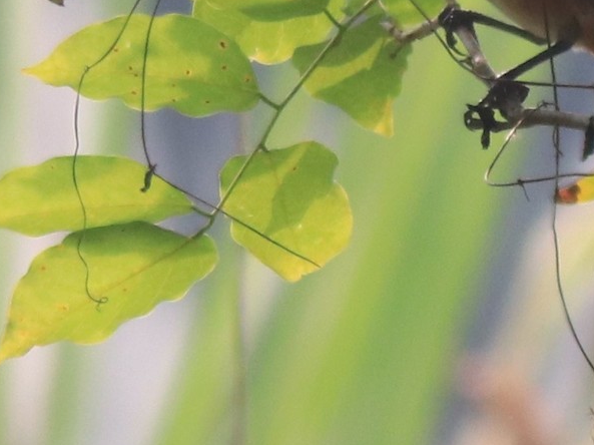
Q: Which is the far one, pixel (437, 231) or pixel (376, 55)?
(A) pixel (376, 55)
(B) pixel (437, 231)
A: B
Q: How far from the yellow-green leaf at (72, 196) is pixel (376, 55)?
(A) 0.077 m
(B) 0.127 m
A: B
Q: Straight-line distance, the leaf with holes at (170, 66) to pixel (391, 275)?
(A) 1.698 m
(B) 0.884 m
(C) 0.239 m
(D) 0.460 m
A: C
